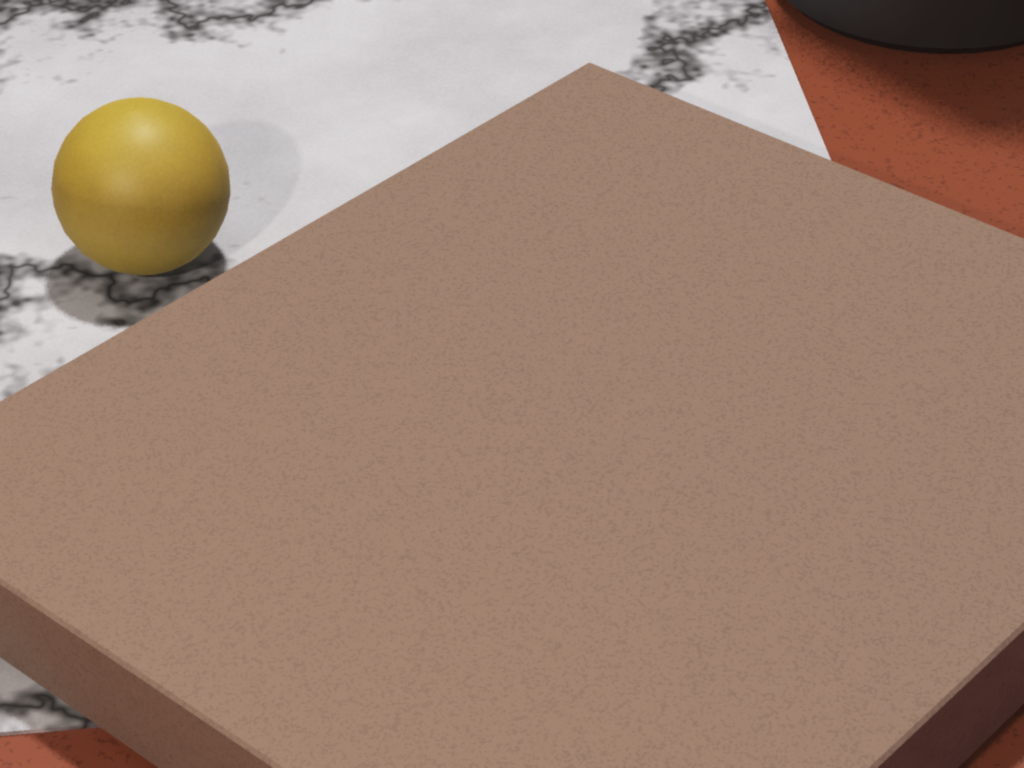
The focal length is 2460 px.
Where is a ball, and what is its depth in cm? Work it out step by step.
Pixel: (140, 186)
Edges: (51, 186), (229, 186)
Span in pixels = 229 - 51 = 178 px
Real span ~ 4.4 cm
Depth = focal length * real span / span in pixels = 2460 * 4.4 / 178 = 60.8 cm
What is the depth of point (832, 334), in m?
0.561
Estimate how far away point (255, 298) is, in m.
0.577
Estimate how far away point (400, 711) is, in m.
0.464
